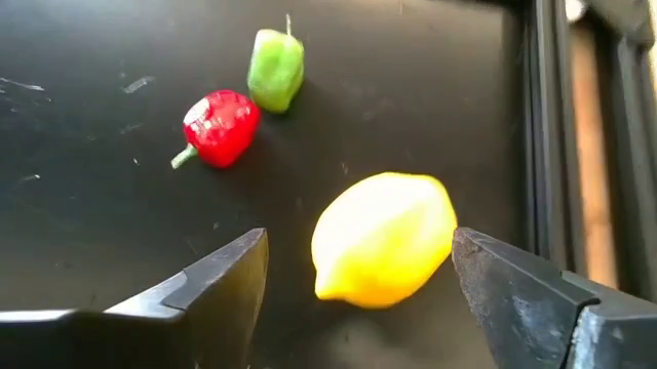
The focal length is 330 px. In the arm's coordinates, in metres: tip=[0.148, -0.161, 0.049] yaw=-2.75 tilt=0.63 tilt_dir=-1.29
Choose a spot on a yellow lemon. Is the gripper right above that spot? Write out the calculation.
Yellow lemon: at (386, 238)
Going straight down, the gripper lands at: (359, 245)
Gap right in the image: about 0.011 m
Gap up in the image: about 0.003 m
Image right, in the arm's axes = (cos(yaw), sin(yaw)) = (cos(-2.75), sin(-2.75)) = (-0.924, -0.382)
Image up, in the arm's axes = (-sin(yaw), cos(yaw)) = (0.382, -0.924)
Move = gap right * image right + gap up * image up = 0.011 * (-0.924, -0.382) + 0.003 * (0.382, -0.924) = (-0.009, -0.007) m
Target = tip + move = (0.148, -0.161) + (-0.009, -0.007) = (0.139, -0.168) m
Distance to move = sqrt((-0.009)^2 + (-0.007)^2) = 0.011 m
Lined up (within 0.02 m)? 0.011 < 0.02, so yes
